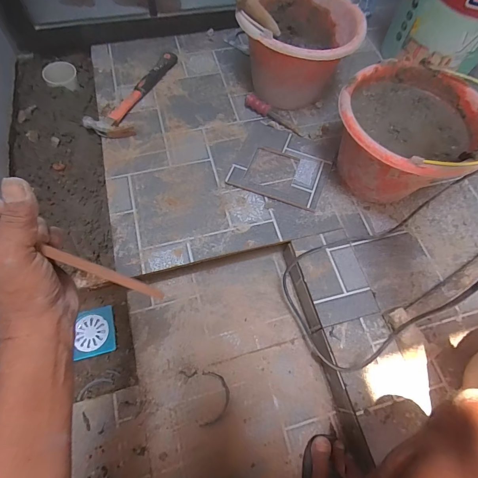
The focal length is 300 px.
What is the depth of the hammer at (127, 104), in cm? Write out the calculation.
Opposite edges: (86, 128), (177, 56)
True size across the line of sight ≈ 31.2 cm
Apparent size = √((177 − 86)² + (128 − 56)²) = 116 px
Depth = focal length × true size ÷ apparent size = 300 × 31.2 ÷ 116 = 80.7 cm
